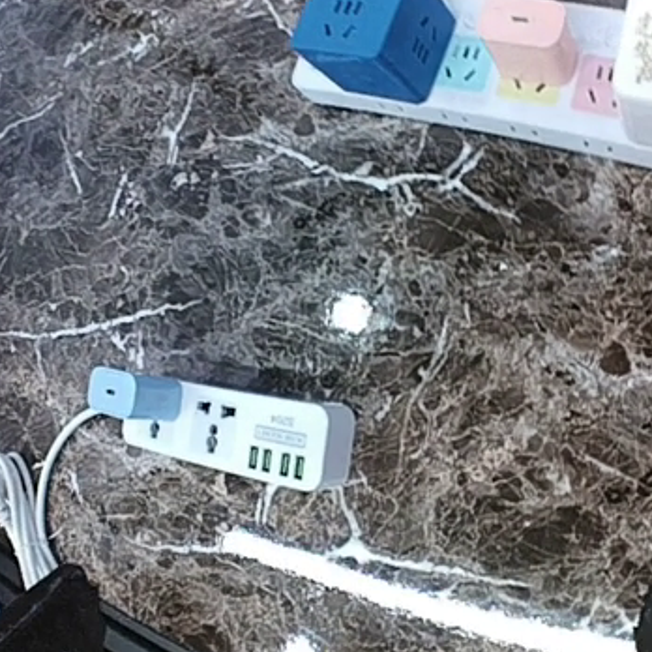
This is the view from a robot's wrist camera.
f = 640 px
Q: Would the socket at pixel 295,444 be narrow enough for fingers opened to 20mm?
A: No
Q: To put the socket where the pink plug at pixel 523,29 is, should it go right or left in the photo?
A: Right
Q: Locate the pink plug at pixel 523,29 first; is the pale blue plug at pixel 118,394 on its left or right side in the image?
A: Left
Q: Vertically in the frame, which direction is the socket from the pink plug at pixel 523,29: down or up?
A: Down
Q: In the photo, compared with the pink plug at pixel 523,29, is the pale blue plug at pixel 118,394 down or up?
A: Down
